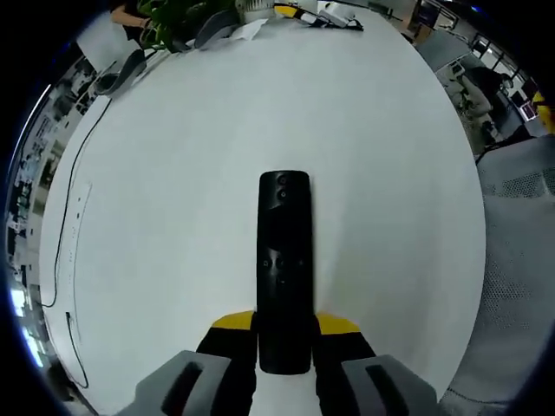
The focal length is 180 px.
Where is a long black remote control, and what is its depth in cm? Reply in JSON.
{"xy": [284, 240], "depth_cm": 11.4}
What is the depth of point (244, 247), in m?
0.131
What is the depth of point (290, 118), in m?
0.156
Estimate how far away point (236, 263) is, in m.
0.128
